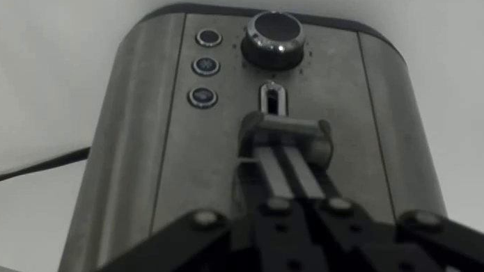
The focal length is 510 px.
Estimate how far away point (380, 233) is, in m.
0.119
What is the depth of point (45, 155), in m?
0.345
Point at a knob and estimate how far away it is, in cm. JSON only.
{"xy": [272, 46], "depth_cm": 20.3}
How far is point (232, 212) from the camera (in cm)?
16.4
